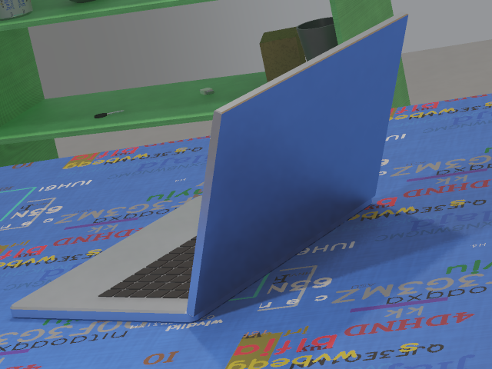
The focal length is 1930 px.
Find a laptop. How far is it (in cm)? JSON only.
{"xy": [253, 194], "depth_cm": 171.0}
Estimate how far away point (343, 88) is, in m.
1.790
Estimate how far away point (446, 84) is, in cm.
575.3
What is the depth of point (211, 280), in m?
1.700
